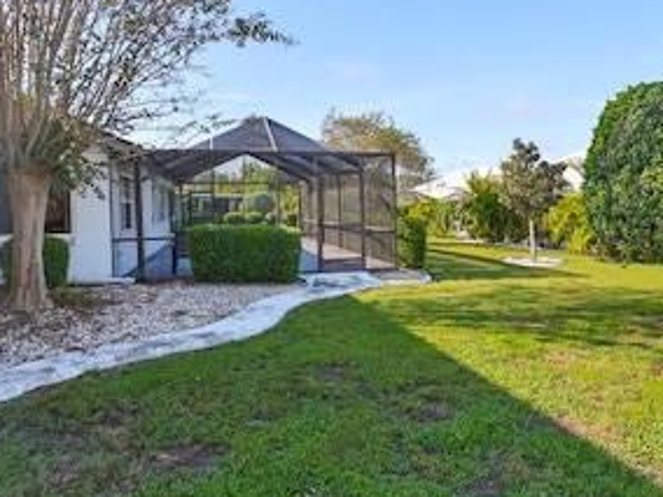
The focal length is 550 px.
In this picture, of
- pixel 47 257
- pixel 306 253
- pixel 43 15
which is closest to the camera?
pixel 43 15

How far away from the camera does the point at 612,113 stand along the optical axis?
6982mm

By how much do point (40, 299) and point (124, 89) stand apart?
10.1 feet

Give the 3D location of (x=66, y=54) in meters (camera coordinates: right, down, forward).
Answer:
(-3.42, -2.53, 6.95)

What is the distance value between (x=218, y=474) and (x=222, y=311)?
486 cm

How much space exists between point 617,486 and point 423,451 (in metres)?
1.09

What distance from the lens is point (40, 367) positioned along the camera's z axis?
5.32m

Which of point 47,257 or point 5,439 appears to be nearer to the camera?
point 5,439

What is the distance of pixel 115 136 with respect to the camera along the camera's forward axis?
7964mm

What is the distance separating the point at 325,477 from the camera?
126 inches

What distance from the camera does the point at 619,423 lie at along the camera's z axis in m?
3.94

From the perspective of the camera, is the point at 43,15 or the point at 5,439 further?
the point at 43,15

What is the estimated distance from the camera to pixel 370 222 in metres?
14.1

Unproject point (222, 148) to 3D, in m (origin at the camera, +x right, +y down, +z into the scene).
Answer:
(-2.33, -2.22, 11.67)

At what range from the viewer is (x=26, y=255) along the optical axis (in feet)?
24.6

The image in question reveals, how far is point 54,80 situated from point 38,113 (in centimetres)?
49

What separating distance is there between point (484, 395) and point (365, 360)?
4.24 feet

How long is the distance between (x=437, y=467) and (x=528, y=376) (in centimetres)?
202

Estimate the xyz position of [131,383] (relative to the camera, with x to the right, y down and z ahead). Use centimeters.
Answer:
(-167, 111, 475)

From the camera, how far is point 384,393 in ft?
15.0

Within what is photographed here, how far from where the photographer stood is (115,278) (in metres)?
10.8

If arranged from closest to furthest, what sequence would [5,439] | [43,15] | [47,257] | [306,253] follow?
[5,439] → [43,15] → [47,257] → [306,253]

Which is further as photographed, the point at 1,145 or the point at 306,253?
the point at 306,253
